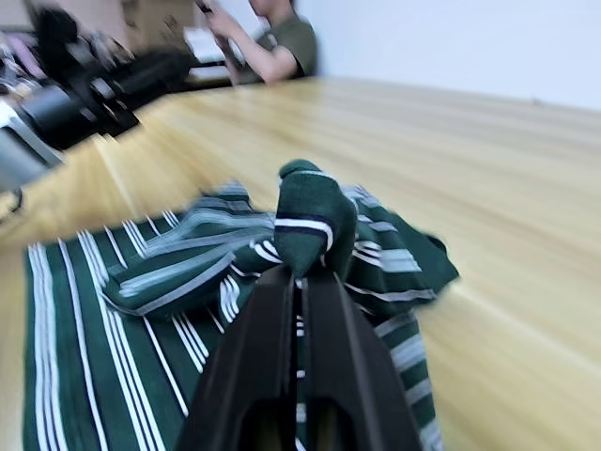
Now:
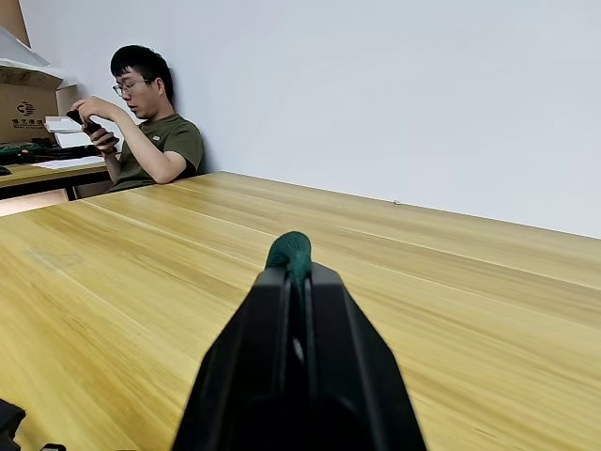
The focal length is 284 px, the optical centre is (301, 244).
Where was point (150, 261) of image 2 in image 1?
[252, 127]
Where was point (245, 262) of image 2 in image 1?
[333, 132]
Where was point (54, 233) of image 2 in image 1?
[185, 109]
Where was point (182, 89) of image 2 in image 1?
out of view
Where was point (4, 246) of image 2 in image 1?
[150, 114]
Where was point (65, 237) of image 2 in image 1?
[192, 111]
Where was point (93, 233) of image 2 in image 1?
[212, 110]
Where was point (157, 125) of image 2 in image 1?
[274, 24]
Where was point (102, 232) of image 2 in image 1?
[219, 110]
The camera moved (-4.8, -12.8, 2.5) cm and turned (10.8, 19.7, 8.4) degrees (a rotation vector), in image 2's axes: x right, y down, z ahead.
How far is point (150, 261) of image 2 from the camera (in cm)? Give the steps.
In image 1: (252, 127)
Lens distortion: small
Without the rotation = (252, 127) rotated by (-10.8, -19.7, -8.4) degrees = (132, 191)
Shift in y = 191 − 261 = -70 px
Pixels from centre = 191 − 244 = -53 px
Depth = (focal length × move down − pixels from centre × move ahead) ÷ shift = (284 × (-12.8) − (-53) × 2.5) ÷ (-70) = (-3635.2 − (-132.5)) ÷ (-70) = -3502.7 ÷ (-70) = 50.0 cm
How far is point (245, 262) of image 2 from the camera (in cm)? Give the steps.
In image 1: (333, 132)
Lens distortion: small
Without the rotation = (333, 132) rotated by (-10.8, -19.7, -8.4) degrees = (222, 192)
Shift in y = 192 − 262 = -70 px
Pixels from centre = 192 − 244 = -52 px
Depth = (focal length × move down − pixels from centre × move ahead) ÷ shift = (284 × (-12.8) − (-52) × 2.5) ÷ (-70) = (-3635.2 − (-130)) ÷ (-70) = -3505.2 ÷ (-70) = 50.1 cm
